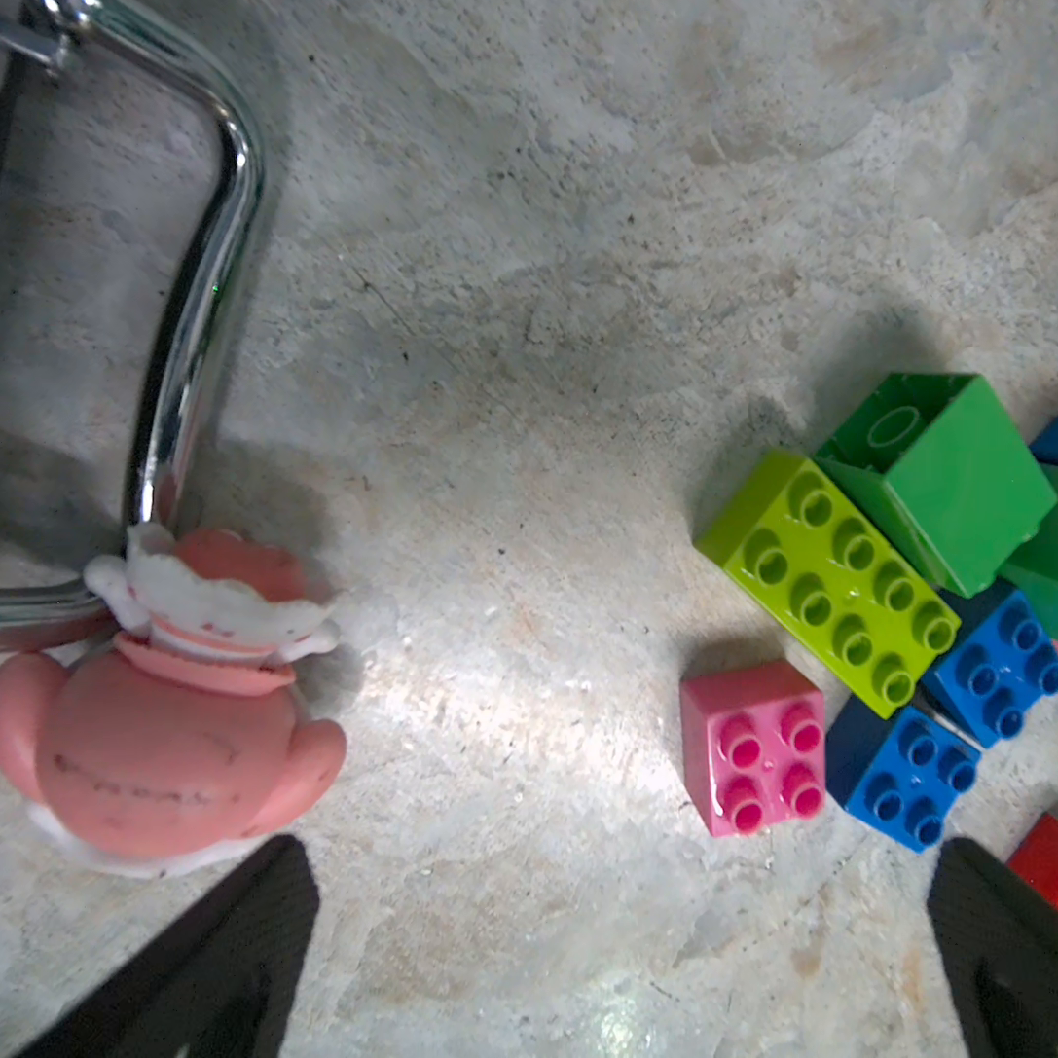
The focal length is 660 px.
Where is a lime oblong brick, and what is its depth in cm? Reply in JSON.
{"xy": [791, 540], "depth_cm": 15.1}
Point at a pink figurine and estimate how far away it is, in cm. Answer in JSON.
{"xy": [162, 751], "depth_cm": 11.0}
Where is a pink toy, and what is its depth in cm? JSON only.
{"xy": [752, 714], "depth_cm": 15.7}
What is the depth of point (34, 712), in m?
0.114
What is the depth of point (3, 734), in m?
0.113
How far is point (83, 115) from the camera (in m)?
0.121
